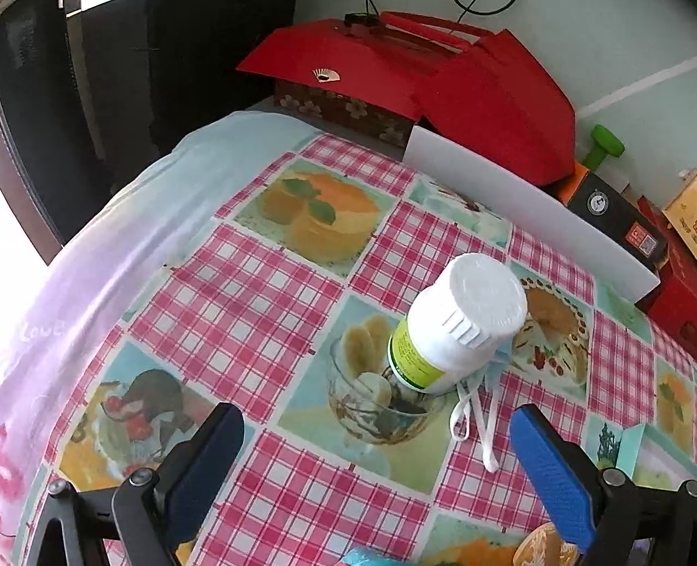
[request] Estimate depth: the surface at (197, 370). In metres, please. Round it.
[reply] about 0.20 m
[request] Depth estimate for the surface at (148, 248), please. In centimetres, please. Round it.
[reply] about 25 cm
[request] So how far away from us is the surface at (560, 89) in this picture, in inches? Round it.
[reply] about 17 in
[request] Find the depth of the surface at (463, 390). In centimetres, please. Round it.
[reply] about 23 cm
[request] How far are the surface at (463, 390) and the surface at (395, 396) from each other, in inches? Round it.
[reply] about 2 in
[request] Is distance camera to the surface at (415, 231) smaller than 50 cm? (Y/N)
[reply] Y
